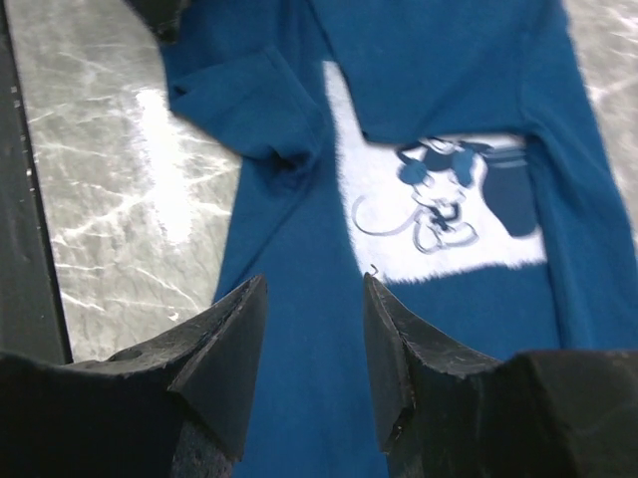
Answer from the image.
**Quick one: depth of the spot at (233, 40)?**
29.9 cm

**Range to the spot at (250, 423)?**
27.4 cm

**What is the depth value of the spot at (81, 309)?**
27.6 cm

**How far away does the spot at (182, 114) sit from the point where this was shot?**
28.8 cm

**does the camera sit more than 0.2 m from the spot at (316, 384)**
yes

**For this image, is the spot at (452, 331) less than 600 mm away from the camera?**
yes

